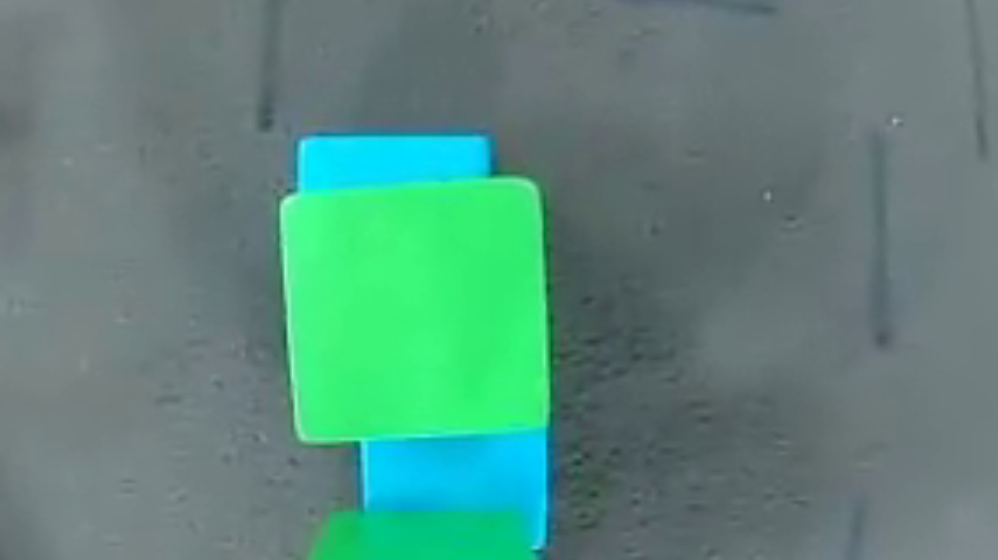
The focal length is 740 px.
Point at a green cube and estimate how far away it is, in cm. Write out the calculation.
Pixel: (414, 281)
Endpoints: (290, 320), (545, 301)
Apparent span = sqrt((545 - 290)**2 + (320 - 301)**2) = 256 px
Real span ~ 2.9 cm
Distance = focal length * real span / apparent span = 740 * 2.9 / 256 = 8.4 cm
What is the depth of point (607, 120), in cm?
13.7
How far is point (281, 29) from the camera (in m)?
0.137
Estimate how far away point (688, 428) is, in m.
0.142
